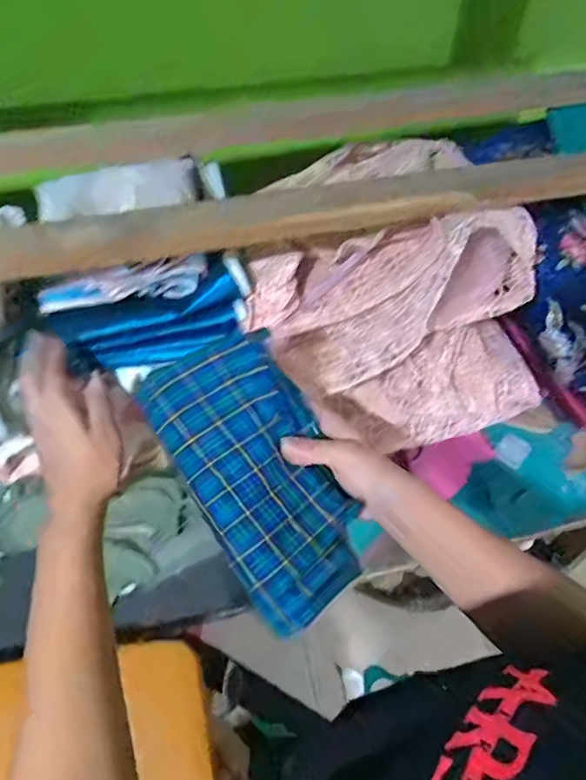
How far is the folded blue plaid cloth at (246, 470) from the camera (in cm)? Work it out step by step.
Edges: (190, 354), (330, 603)
True span ~ 19.4 cm
Span in pixels = sqrt((330 - 190)**2 + (603 - 354)**2) = 286 px
Focal length ~ 570 px
Depth = focal length * true span / span in pixels = 570 * 19.4 / 286 = 38.7 cm
